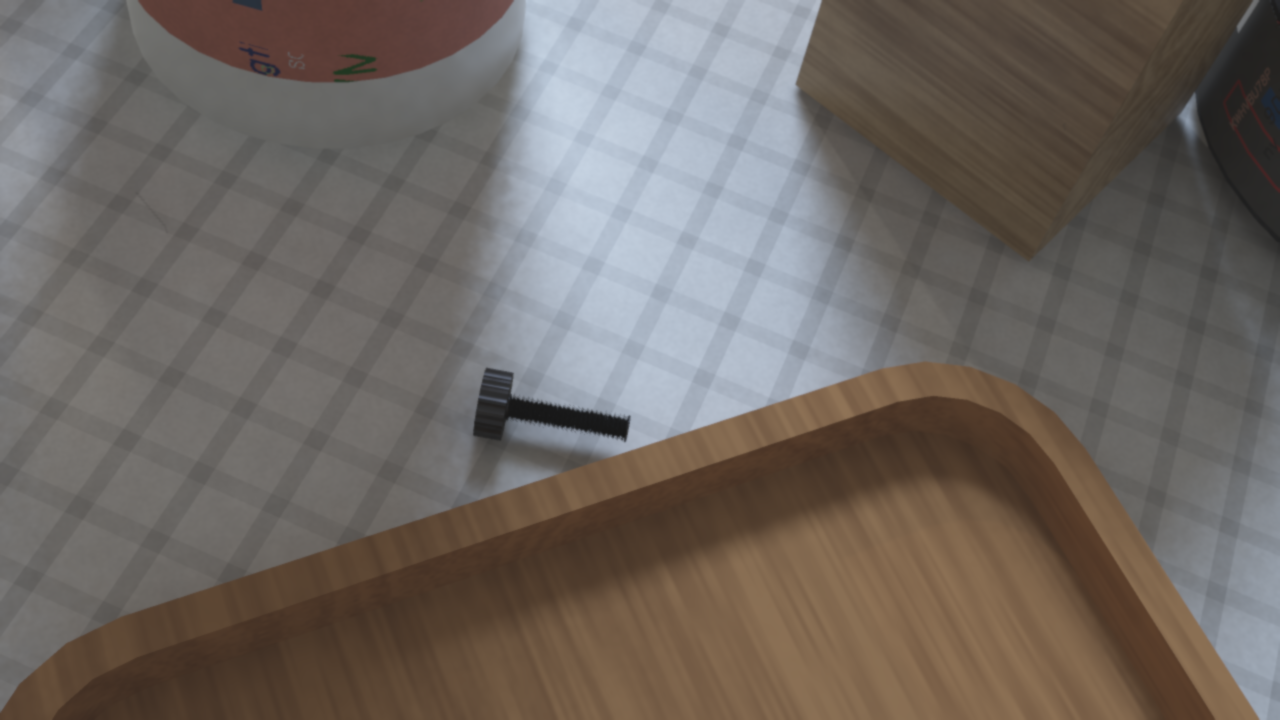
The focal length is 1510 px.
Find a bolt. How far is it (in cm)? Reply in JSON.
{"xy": [506, 406], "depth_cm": 20.6}
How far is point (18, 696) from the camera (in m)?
0.17
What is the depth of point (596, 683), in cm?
19.1
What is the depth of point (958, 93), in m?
0.23
